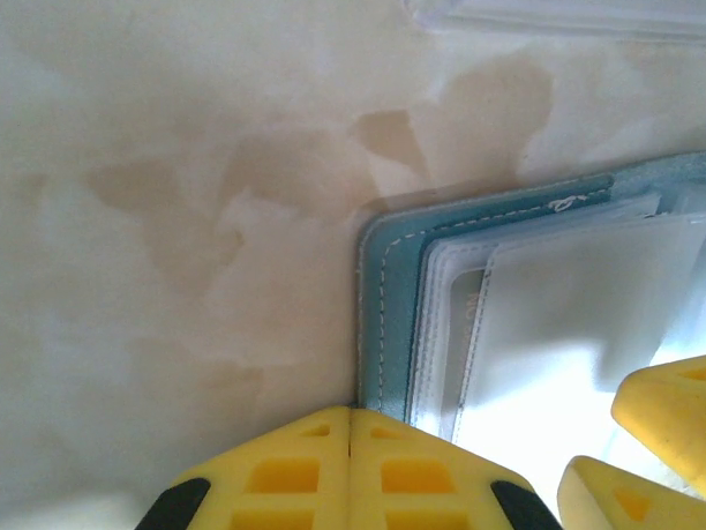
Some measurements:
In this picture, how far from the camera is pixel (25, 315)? 57 mm.
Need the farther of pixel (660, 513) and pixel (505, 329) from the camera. Pixel (505, 329).
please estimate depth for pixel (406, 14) 63 mm.
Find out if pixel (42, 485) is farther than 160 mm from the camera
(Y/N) N.
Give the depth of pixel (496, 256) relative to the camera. 84 mm.
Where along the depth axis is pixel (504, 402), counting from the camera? 108 mm.
